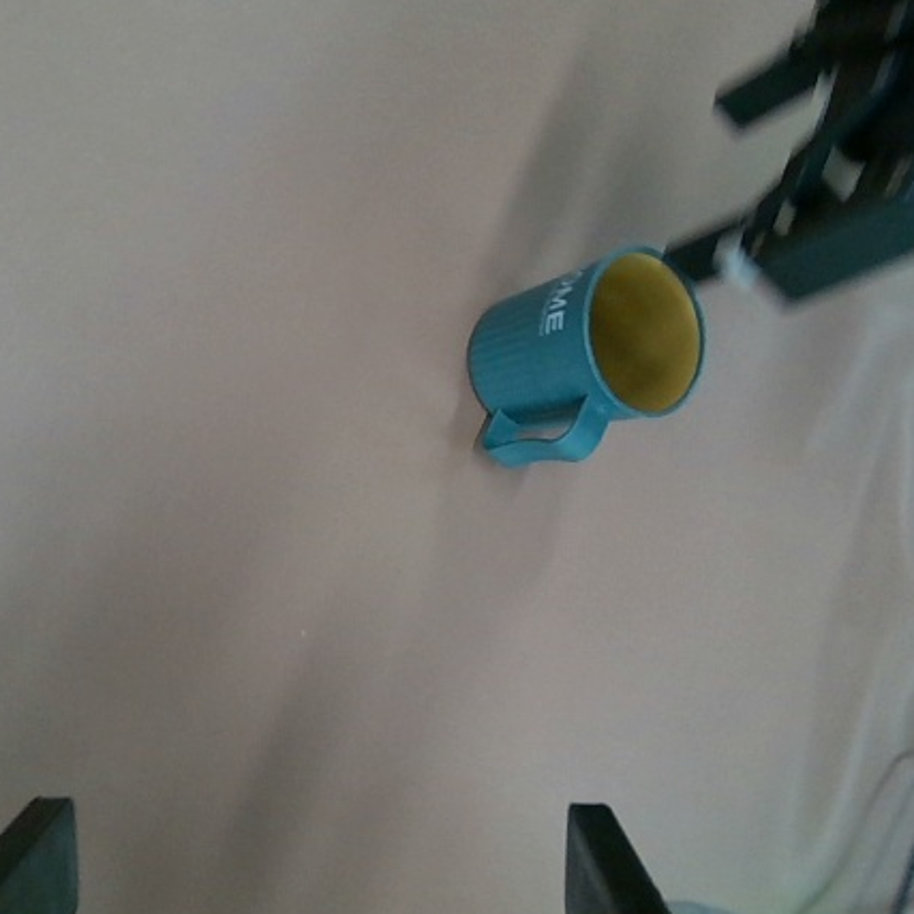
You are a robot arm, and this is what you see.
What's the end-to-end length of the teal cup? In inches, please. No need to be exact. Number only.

5

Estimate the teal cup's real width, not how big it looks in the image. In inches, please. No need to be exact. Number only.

3

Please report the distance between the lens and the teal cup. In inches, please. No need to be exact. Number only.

15

